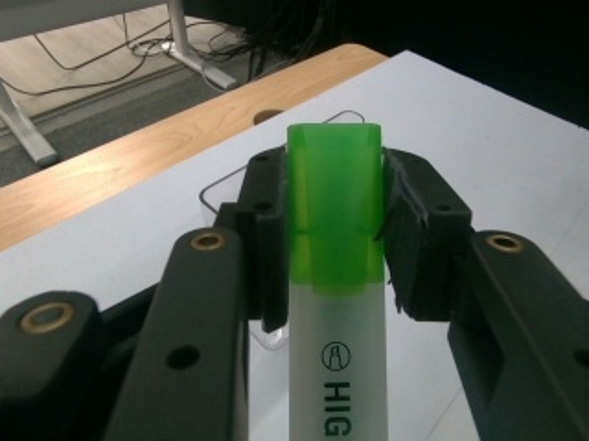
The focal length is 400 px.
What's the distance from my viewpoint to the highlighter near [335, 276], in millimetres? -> 100 millimetres
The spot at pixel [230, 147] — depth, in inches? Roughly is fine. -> 16 inches
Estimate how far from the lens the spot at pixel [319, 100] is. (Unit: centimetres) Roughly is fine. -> 47 centimetres
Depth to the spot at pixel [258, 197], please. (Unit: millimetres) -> 88 millimetres
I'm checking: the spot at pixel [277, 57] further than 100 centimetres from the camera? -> yes
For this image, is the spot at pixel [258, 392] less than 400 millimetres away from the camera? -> yes
